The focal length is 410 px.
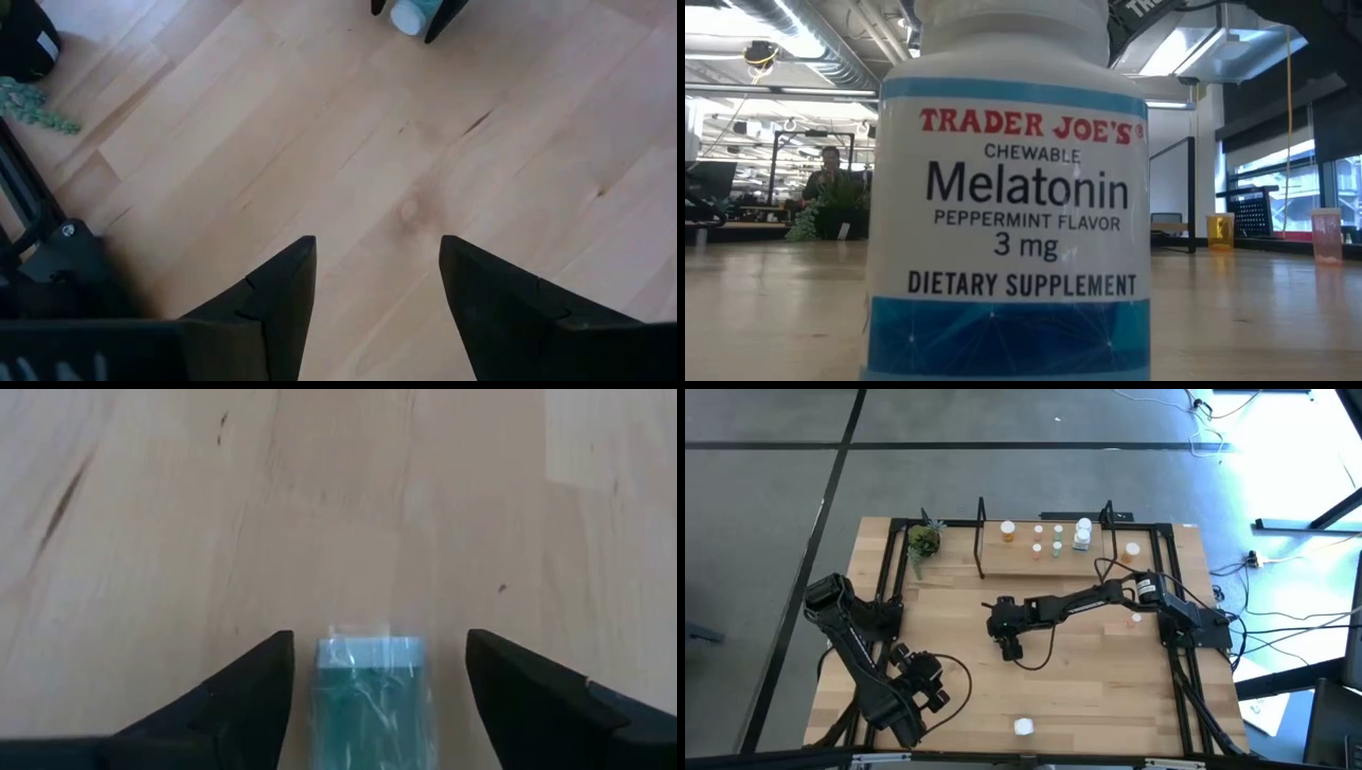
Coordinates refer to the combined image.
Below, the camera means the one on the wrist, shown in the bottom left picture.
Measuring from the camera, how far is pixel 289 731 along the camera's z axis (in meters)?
0.109

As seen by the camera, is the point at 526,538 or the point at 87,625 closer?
the point at 87,625

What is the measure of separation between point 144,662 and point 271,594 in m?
0.039

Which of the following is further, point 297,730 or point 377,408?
point 377,408

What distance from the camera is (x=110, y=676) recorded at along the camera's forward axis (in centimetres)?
10.9

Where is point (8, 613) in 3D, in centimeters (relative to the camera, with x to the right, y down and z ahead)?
(-8.9, 0.9, 11.1)

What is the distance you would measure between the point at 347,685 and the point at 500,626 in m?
0.051

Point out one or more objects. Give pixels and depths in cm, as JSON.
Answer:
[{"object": "pale green bottle", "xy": [372, 714], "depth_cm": 10.7}]

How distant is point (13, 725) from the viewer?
104 millimetres

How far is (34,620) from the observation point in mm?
111

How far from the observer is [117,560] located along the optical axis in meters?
0.118

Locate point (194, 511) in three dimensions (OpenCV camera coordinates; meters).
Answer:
(-0.044, -0.021, 0.124)

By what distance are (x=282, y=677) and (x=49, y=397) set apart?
11.9 centimetres

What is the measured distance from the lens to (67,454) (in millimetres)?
126

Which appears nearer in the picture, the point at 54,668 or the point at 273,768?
the point at 273,768

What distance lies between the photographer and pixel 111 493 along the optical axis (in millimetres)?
124

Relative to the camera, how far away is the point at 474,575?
5.01 inches
